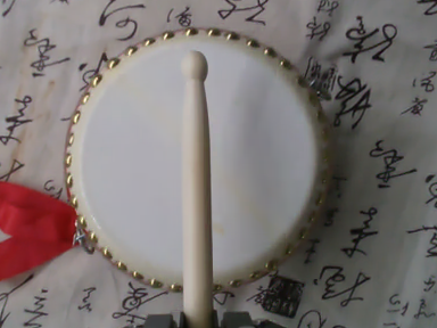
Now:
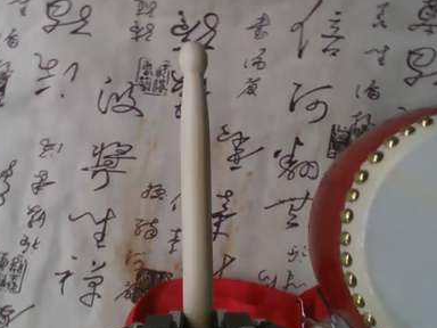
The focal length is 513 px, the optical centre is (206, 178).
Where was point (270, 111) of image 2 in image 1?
[80, 21]
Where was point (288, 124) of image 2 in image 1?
[96, 38]
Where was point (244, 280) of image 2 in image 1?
[28, 188]
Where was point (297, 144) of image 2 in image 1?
[103, 60]
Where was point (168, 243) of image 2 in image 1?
out of view
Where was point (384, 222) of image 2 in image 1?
[104, 127]
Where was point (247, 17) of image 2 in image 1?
out of view
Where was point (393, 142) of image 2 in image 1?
[132, 51]
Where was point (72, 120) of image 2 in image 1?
out of view
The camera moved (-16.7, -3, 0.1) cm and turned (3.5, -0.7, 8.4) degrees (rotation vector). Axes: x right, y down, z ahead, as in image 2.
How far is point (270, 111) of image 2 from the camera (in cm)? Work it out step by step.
Same point in image 1: (80, 21)
Lens distortion: small
With the camera's turn undone = (80, 21) rotated by (-3.5, 0.7, -8.4) degrees = (70, 74)
Disparity in x = 70 - 270 = -200 px
Pixels from centre = 70 - 206 = -136 px
Depth = (focal length * move right - pixels from centre * move ahead) / disparity = (513 * (-16.7) - (-136) * 0.1) / (-200) = (-8567.1 - (-13.6)) / (-200) = -8553.5 / (-200) = 42.8 cm
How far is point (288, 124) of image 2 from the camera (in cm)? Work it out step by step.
Same point in image 1: (96, 38)
Lens distortion: small
With the camera's turn undone = (96, 38) rotated by (-3.5, 0.7, -8.4) degrees = (87, 88)
Disparity in x = 87 - 288 = -201 px
Pixels from centre = 87 - 206 = -119 px
Depth = (focal length * move right - pixels from centre * move ahead) / disparity = (513 * (-16.7) - (-119) * 0.1) / (-201) = (-8567.1 - (-11.9)) / (-201) = -8555.2 / (-201) = 42.6 cm
